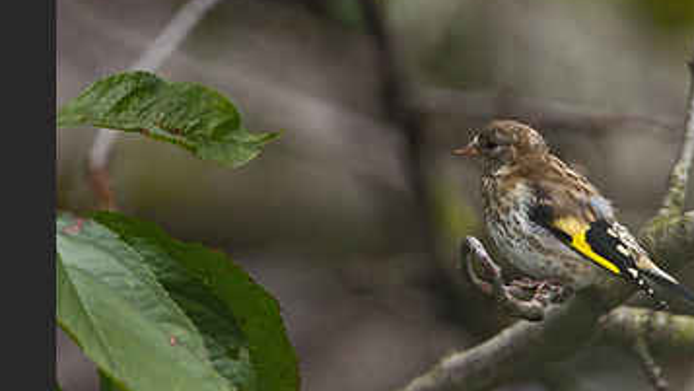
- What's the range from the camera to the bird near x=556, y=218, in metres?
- Approximately 0.737 m.
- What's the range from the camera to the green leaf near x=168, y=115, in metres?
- Approximately 0.720 m.
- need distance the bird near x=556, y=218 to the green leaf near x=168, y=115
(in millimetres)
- Approximately 154 mm.
